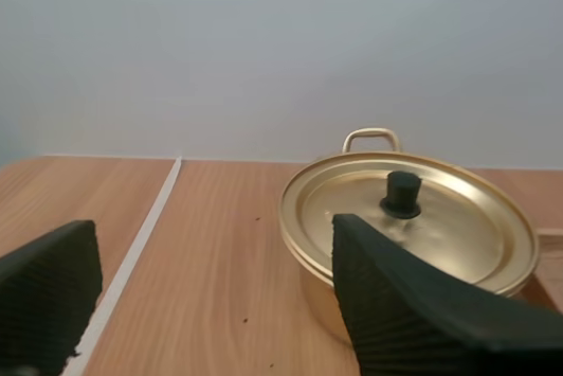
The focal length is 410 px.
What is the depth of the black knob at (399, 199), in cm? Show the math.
Real size ≈ 3.2 cm
Opposite edges: (399, 218), (401, 171)
Size in the image = √((401 - 399)² + (218 - 171)²) = 47 px
Distance = focal length × real size / size in the image = 410 × 3.2 / 47 = 27.9 cm
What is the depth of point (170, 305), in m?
0.307
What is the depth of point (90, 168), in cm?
49.8
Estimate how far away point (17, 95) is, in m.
0.496
